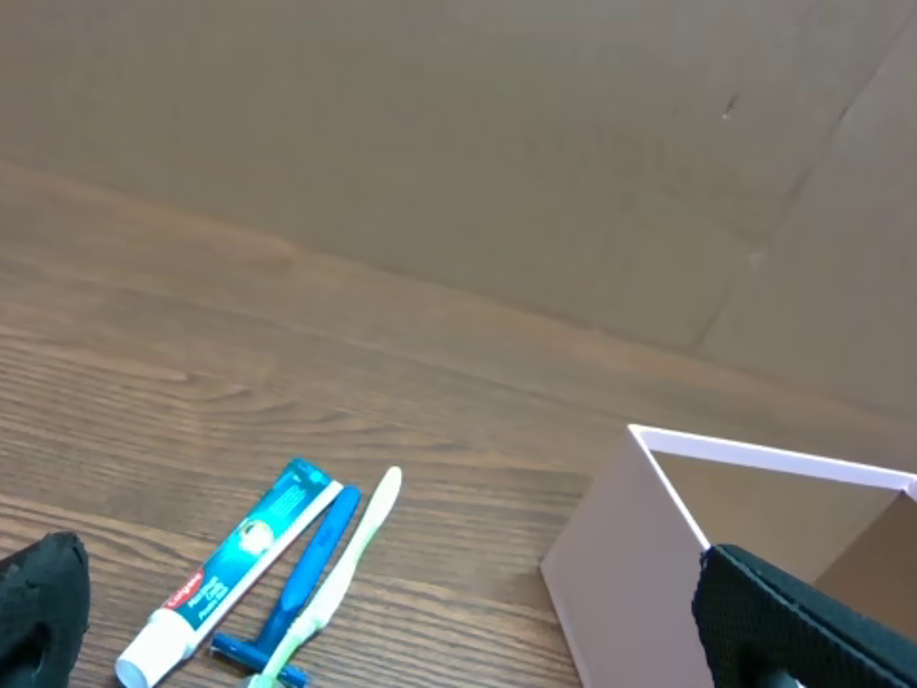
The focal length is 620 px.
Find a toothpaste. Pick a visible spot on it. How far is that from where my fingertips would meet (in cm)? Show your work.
Where the fingertips would meet: pixel (391, 565), depth ≈ 9.5 cm
Toothpaste: pixel (304, 490), depth ≈ 31.8 cm
Ahead = object depth - fingertip depth = 31.8 - 9.5 = 22.3 cm
Right of the fingertips ≈ -4.7 cm
Down from the fingertips ≈ 4.0 cm
Total distance = √(ahead² + right² + down²) = √(22.3² + (-4.7)² + 4.0²) = 23.1 cm
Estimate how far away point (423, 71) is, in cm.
52.1
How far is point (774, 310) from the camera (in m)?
0.63
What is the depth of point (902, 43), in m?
0.51
